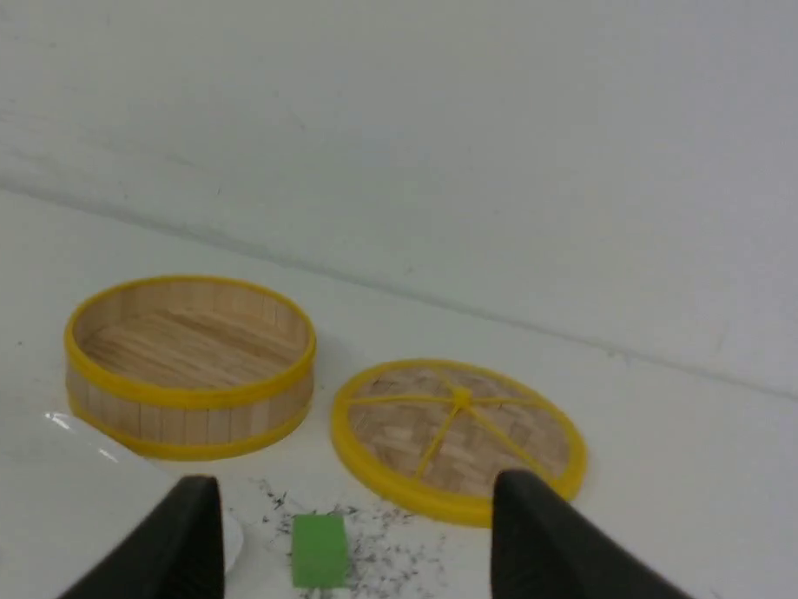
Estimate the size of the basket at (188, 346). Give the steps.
Physical span ≈ 20.5 cm
Edges: (68, 367), (313, 367)
Span in the image = 313 - 68 = 245 px
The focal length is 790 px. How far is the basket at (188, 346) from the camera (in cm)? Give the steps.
Depth = focal length * physical span / span in the image = 790 * 20.5 / 245 = 66.1 cm
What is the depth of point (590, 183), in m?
0.794
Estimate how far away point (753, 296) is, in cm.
77.1
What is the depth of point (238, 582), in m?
0.534
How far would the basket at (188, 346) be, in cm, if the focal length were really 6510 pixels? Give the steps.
Depth = focal length * physical span / span in the image = 6510 * 20.5 / 245 = 544.7 cm
